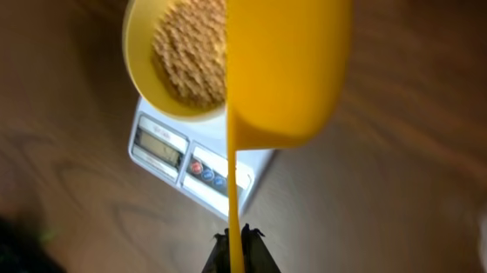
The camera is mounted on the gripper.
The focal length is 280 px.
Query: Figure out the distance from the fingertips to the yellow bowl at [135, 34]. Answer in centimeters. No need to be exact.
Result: 21
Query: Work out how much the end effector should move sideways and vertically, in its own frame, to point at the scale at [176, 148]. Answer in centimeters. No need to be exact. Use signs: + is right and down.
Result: -6, 5
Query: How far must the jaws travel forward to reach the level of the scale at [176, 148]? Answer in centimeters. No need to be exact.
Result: 20
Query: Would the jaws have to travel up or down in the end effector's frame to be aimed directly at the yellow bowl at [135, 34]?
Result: up
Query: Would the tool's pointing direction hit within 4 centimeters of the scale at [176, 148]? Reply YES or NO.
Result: NO
